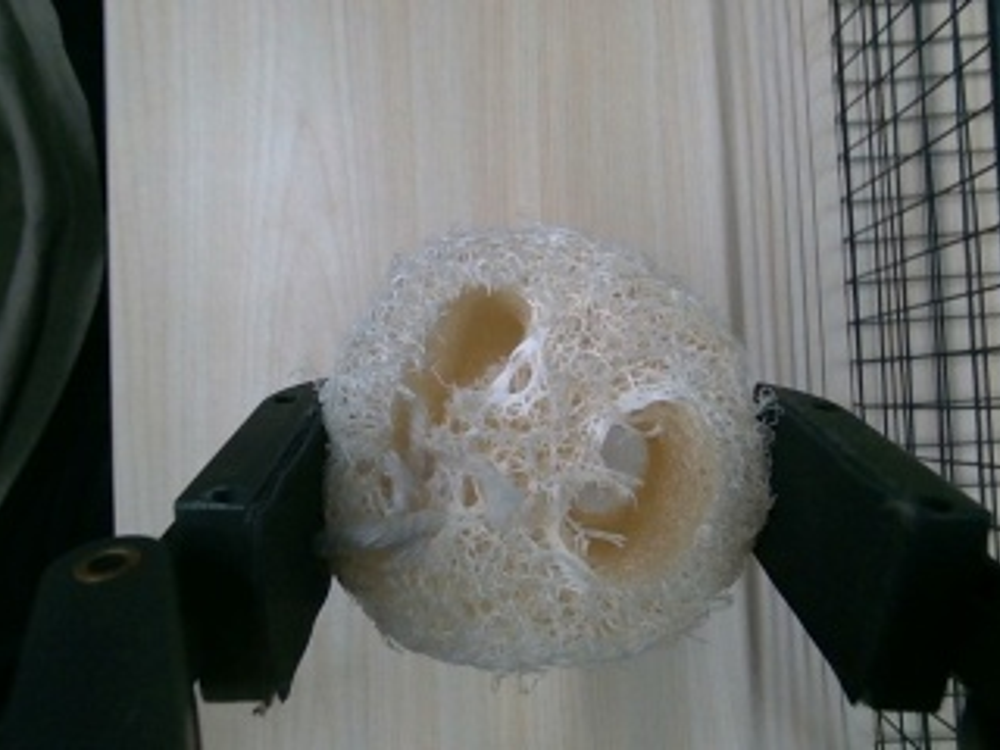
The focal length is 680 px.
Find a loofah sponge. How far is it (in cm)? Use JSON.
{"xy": [548, 498], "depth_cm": 7.3}
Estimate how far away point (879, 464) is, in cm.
7.1
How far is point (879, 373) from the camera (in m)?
0.216
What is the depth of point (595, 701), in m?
0.217
